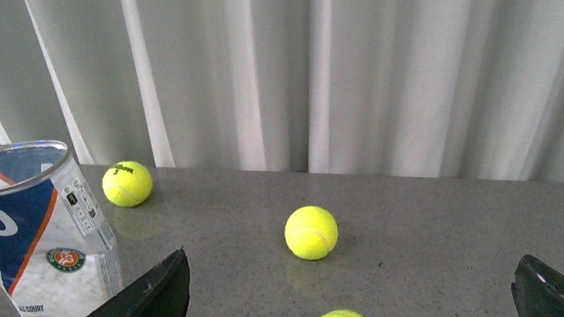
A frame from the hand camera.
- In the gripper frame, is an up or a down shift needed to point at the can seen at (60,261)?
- down
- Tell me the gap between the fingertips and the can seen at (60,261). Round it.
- approx. 10 in
